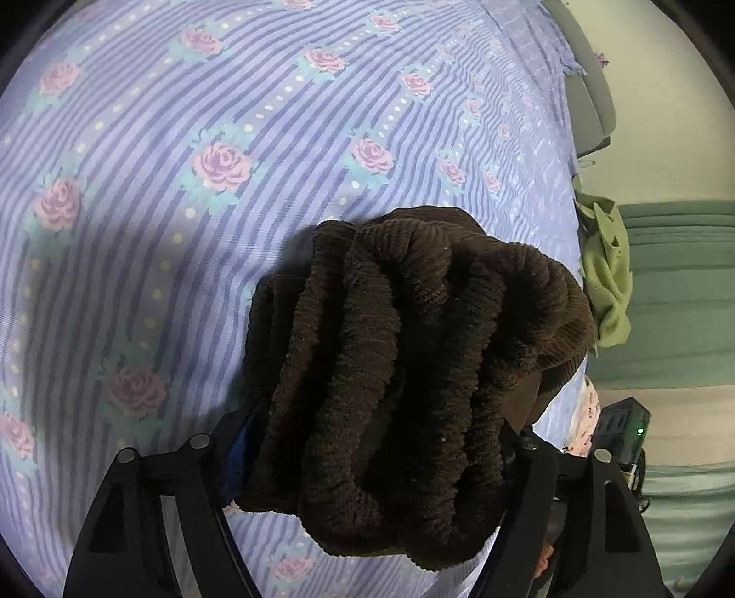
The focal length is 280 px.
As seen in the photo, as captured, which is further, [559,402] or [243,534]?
[559,402]

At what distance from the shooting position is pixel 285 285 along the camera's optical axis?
9.0cm

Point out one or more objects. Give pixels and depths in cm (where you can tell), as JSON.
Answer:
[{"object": "green garment", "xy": [606, 276]}, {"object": "brown corduroy pants", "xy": [394, 377], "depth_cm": 7.4}, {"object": "bed sheet", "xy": [220, 138], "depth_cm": 7.7}]

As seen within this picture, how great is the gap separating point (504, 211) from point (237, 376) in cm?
23.2

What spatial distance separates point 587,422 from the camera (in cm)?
85.5

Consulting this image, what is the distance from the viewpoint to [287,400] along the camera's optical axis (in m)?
0.072

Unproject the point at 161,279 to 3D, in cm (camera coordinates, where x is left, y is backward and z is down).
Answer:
(6.3, -7.1, -1.1)

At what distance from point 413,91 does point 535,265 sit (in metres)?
0.149

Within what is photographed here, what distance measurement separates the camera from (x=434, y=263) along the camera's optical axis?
69mm

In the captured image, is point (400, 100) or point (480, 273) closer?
point (480, 273)

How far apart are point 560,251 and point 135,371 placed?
1.726ft

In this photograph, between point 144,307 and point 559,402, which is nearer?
point 144,307

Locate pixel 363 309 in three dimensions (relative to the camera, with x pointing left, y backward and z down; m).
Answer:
(0.000, -0.070, -0.001)

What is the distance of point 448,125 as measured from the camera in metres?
0.156

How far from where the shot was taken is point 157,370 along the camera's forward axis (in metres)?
0.071

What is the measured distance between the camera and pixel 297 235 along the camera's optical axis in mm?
100

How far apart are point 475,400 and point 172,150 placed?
0.122m

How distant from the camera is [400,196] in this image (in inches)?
5.16
